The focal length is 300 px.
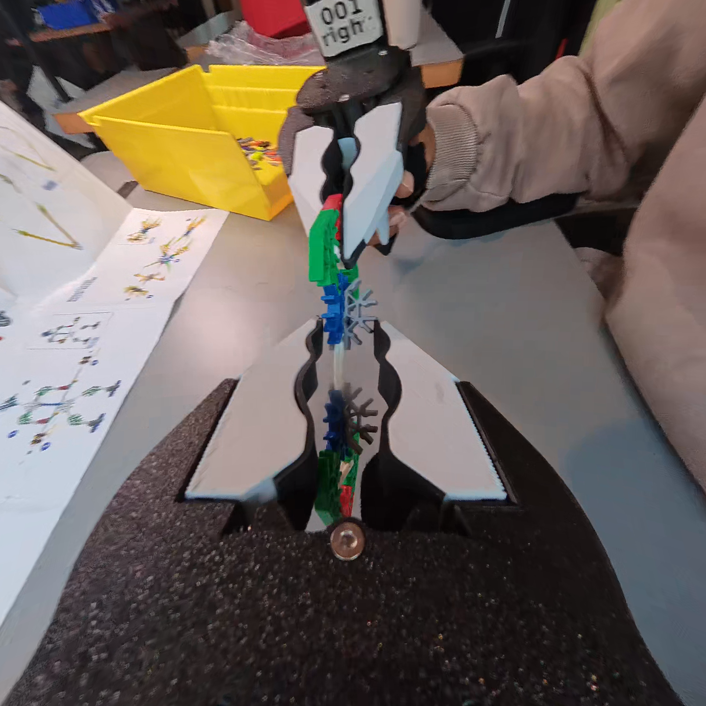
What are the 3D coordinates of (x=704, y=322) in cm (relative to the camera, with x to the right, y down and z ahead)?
(21.3, -1.8, 18.0)

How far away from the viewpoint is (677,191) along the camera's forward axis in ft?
0.690

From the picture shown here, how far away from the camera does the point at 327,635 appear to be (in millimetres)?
42

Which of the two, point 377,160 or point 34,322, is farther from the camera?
point 34,322

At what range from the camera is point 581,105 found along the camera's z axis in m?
0.269

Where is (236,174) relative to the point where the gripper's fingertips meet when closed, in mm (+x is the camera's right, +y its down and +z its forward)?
(-132, -188, 184)

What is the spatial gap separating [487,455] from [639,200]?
1.444 feet

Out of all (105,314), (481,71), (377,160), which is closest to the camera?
(377,160)

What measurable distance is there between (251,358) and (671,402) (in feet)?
0.975

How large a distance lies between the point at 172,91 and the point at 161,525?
64.8 centimetres

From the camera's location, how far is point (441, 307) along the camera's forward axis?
0.270 m

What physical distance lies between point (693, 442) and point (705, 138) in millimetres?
198

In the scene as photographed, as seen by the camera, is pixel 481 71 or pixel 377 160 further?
pixel 481 71

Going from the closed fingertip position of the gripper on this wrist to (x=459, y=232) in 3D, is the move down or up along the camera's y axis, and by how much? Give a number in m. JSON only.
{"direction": "up", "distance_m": 0.114}

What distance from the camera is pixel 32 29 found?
2066mm

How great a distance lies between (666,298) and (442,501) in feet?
0.805

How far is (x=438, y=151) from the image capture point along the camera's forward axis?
270 millimetres

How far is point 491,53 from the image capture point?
0.700 meters

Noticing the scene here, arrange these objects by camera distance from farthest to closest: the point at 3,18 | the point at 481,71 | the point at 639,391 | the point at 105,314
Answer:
the point at 3,18 → the point at 481,71 → the point at 105,314 → the point at 639,391

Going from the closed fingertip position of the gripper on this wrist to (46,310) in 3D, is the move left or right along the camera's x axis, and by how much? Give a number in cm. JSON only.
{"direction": "left", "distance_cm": 33.4}

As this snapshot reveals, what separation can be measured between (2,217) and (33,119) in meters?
3.896

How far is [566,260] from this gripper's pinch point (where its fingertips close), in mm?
256

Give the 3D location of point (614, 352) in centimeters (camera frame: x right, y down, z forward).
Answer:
(20.0, 0.0, 22.6)

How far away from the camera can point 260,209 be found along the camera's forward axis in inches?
14.55

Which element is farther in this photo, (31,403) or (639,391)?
(31,403)

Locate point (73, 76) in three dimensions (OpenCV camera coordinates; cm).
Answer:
(-215.8, -213.2, 228.5)

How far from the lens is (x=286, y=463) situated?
69 mm
